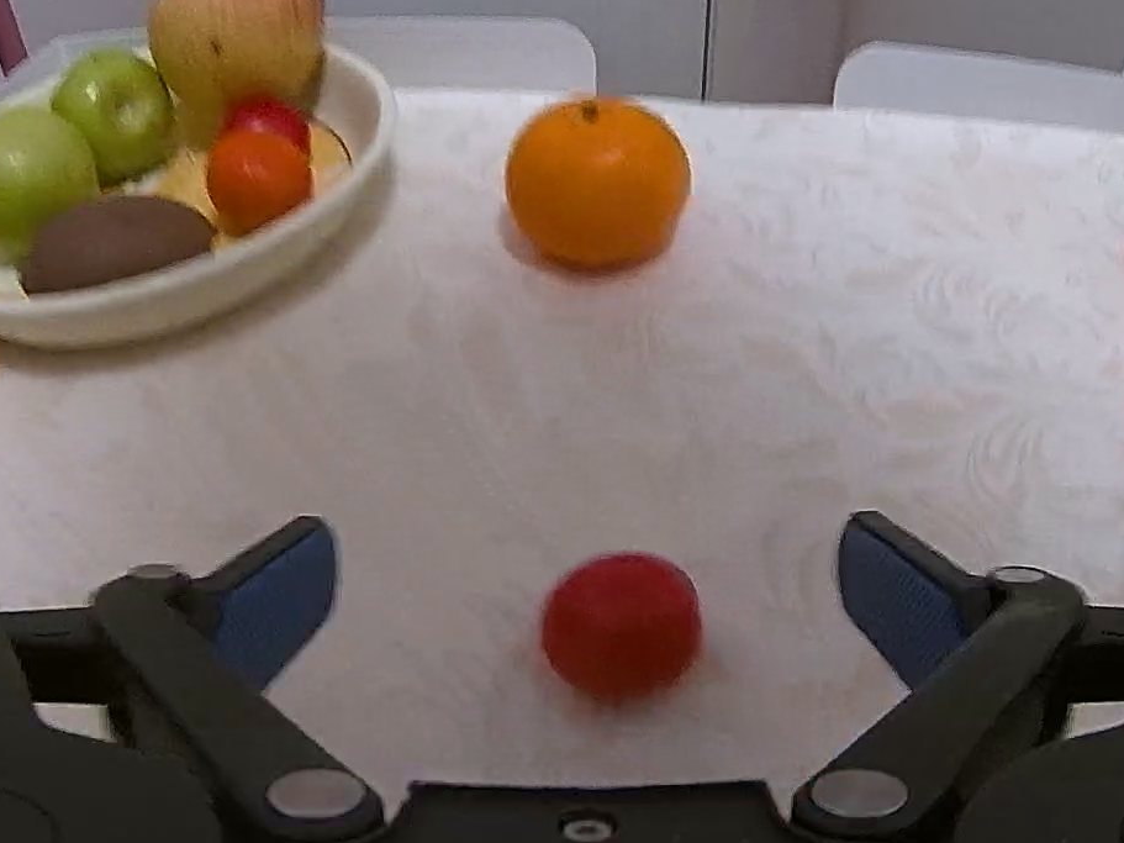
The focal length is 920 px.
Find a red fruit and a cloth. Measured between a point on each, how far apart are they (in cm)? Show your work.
Red fruit: pixel (621, 626), depth: about 17.5 cm
Cloth: pixel (787, 354), depth: about 27.3 cm
Gap across the image: about 7.3 cm
Depth gap = 27.3 - 17.5 = 9.8 cm
Straight-line distance = sqrt(gap across the image^2 + depth gap^2) = sqrt(7.3^2 + 9.8^2) = 12.2 cm
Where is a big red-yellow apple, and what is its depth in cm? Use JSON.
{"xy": [238, 27], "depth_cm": 31.4}
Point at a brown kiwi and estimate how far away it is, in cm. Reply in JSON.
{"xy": [115, 243], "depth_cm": 25.2}
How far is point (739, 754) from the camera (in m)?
0.175
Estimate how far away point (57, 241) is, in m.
0.251
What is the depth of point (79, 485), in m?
0.228
